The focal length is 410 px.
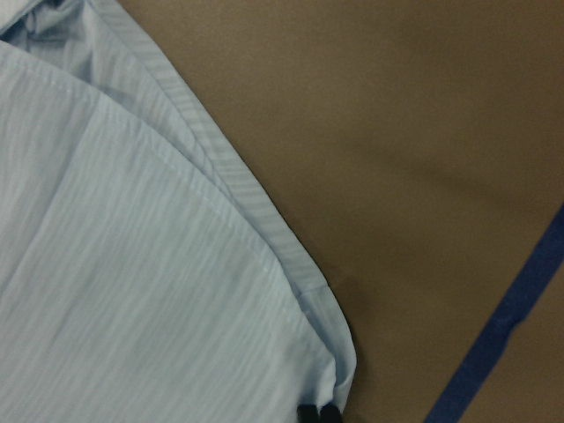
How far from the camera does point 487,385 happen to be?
14.6 centimetres

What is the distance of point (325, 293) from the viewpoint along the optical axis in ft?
0.511

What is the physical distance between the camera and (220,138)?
0.535 feet

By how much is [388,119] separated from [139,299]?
0.407 feet

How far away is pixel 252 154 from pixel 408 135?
0.195 ft

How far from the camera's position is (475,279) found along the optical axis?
0.145m

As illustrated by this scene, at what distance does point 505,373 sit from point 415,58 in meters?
0.117

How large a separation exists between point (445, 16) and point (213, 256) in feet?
0.404

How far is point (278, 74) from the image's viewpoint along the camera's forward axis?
15.7 centimetres

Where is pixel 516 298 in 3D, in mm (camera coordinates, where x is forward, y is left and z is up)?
(142, -82, -31)

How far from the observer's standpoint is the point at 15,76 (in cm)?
18.2

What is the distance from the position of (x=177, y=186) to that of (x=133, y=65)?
0.177 ft

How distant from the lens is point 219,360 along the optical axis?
0.542 feet

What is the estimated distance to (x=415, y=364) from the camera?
0.495 feet

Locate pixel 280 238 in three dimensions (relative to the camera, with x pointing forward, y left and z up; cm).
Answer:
(15.9, 0.1, -1.1)

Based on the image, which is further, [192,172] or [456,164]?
[192,172]

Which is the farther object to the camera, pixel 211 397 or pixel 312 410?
pixel 211 397

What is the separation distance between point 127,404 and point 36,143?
12.1 centimetres

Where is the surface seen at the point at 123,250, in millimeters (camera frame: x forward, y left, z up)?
(173, 68, -17)

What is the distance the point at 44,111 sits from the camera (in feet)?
0.586
